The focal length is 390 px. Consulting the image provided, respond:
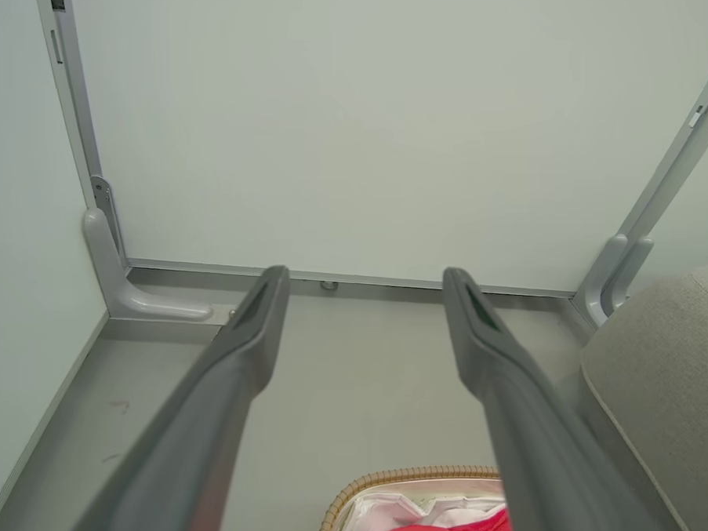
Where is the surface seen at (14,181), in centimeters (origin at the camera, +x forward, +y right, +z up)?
(35.8, -33.0, 8.2)

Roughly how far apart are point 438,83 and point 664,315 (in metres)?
0.447

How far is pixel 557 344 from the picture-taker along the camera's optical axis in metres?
0.819

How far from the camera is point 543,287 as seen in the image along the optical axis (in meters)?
0.837

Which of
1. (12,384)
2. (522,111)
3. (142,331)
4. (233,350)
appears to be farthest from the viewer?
(142,331)

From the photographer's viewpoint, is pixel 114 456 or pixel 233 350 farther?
pixel 114 456

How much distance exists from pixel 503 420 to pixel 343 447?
554 mm

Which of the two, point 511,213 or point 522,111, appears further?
point 511,213

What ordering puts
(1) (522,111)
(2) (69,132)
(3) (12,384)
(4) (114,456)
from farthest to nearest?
(1) (522,111)
(4) (114,456)
(2) (69,132)
(3) (12,384)

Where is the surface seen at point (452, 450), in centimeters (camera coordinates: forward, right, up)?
(58.9, 15.4, -28.6)

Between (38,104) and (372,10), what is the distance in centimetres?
40.7

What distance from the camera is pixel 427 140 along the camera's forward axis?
611 mm

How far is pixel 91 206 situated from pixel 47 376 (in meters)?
0.221

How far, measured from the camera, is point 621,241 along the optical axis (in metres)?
0.758

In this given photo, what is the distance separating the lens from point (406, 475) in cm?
40.0

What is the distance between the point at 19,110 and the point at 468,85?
55.4cm

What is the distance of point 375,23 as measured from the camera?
0.501m

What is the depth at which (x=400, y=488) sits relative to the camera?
40.6 centimetres

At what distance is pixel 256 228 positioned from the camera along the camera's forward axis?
0.682 meters

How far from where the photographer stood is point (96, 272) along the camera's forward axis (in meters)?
0.539

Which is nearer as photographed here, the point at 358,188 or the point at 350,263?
the point at 358,188

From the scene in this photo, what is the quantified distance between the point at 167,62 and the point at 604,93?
662mm

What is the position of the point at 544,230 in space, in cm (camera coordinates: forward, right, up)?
(74.2, 37.6, 7.0)
